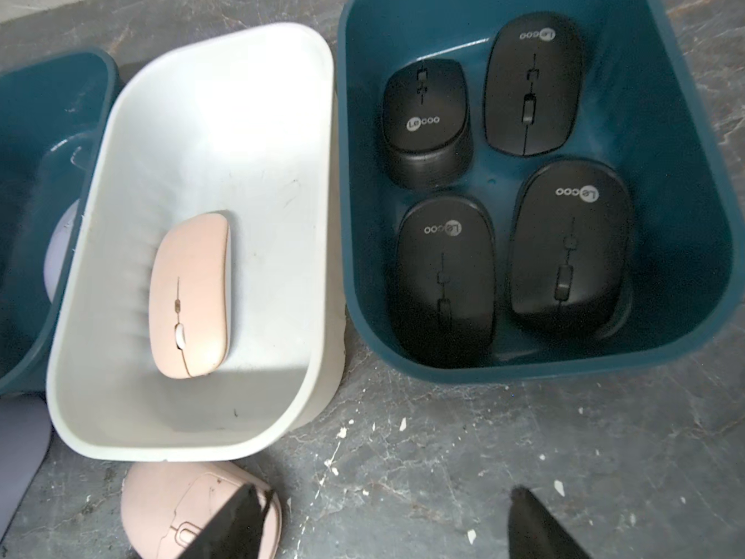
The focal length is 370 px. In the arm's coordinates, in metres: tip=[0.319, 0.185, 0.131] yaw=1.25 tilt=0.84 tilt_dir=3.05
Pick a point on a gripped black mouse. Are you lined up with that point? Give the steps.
Gripped black mouse: pixel (572, 209)
Going straight down, the gripper lands at: (441, 467)
Gap right in the image: about 0.076 m
Gap up in the image: about 0.119 m
Image right, in the arm's axes = (cos(yaw), sin(yaw)) = (cos(1.25), sin(1.25)) = (0.315, 0.949)
Image up, in the arm's axes = (-sin(yaw), cos(yaw)) = (-0.949, 0.315)
Move = gap right * image right + gap up * image up = 0.076 * (0.315, 0.949) + 0.119 * (-0.949, 0.315) = (-0.089, 0.110) m
New position = tip + move = (0.319, 0.185) + (-0.089, 0.110) = (0.230, 0.295) m
Length of the move = sqrt((-0.089)^2 + 0.110^2) = 0.141 m
Lined up (within 0.02 m)? 0.141 >= 0.02, so no
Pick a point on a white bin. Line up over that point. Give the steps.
White bin: pixel (220, 138)
Going straight down, the gripper lands at: (441, 467)
Gap right in the image: about -0.163 m
Gap up in the image: about 0.218 m
Image right, in the arm's axes = (cos(yaw), sin(yaw)) = (cos(1.25), sin(1.25)) = (0.315, 0.949)
Image up, in the arm's axes = (-sin(yaw), cos(yaw)) = (-0.949, 0.315)
Move = gap right * image right + gap up * image up = -0.163 * (0.315, 0.949) + 0.218 * (-0.949, 0.315) = (-0.258, -0.086) m
New position = tip + move = (0.319, 0.185) + (-0.258, -0.086) = (0.061, 0.099) m
Length of the move = sqrt((-0.258)^2 + (-0.086)^2) = 0.272 m
Already lined up (within 0.02 m)? 0.272 >= 0.02, so no
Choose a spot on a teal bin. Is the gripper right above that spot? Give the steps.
Teal bin: pixel (435, 5)
Going straight down, the gripper lands at: (441, 467)
Gap right in the image: about 0.010 m
Gap up in the image: about 0.267 m
Image right, in the arm's axes = (cos(yaw), sin(yaw)) = (cos(1.25), sin(1.25)) = (0.315, 0.949)
Image up, in the arm's axes = (-sin(yaw), cos(yaw)) = (-0.949, 0.315)
Move = gap right * image right + gap up * image up = 0.010 * (0.315, 0.949) + 0.267 * (-0.949, 0.315) = (-0.250, 0.094) m
New position = tip + move = (0.319, 0.185) + (-0.250, 0.094) = (0.069, 0.279) m
Length of the move = sqrt((-0.250)^2 + 0.094^2) = 0.267 m
Lined up (within 0.02 m)? 0.267 >= 0.02, so no
